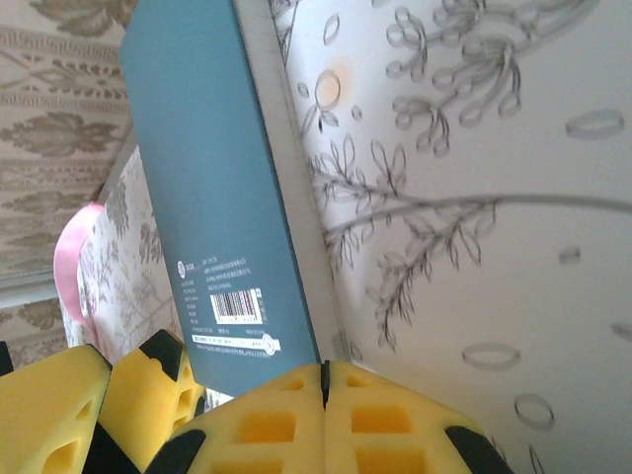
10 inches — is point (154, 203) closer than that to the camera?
Yes
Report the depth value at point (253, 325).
About 4.5 inches
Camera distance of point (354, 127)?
About 3.6 inches
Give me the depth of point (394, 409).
About 2.8 inches
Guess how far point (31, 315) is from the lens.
About 25.0 inches
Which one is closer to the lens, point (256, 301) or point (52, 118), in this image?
Point (256, 301)
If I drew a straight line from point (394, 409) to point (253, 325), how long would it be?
About 2.2 inches
